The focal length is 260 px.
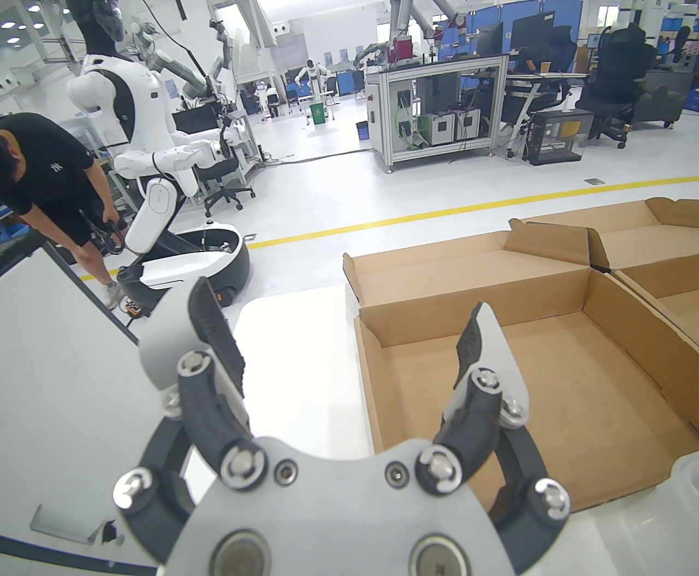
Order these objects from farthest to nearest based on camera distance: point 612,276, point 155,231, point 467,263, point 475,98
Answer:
point 475,98
point 155,231
point 467,263
point 612,276

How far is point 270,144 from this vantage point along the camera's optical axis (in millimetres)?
4496

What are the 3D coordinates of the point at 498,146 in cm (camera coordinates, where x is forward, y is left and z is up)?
(279.1, -174.7, 160.0)

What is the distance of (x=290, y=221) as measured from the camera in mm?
2335

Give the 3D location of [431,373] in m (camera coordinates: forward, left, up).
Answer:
(0.319, -0.112, -0.100)

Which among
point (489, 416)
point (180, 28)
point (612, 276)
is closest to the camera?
point (489, 416)

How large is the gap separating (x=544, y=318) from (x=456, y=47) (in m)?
3.617

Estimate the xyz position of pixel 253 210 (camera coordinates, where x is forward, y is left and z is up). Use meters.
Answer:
(2.679, 0.891, 0.838)

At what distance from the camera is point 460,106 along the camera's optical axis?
107.14 inches

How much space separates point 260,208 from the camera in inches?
105.26

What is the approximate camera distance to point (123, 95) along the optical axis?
99.0cm

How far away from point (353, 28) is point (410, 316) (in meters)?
6.643

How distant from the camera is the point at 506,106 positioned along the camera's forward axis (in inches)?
102.70

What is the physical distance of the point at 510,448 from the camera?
7.3cm

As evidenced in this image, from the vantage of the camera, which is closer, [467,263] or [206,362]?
[206,362]

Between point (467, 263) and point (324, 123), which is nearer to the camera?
point (467, 263)

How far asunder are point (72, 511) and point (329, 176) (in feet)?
10.433

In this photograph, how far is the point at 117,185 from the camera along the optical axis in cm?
302.8

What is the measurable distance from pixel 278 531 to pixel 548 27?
3.409m

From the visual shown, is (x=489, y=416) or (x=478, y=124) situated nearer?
(x=489, y=416)

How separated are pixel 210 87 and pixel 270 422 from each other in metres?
3.918

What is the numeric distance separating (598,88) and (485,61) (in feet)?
4.713

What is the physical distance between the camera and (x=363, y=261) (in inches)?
22.37
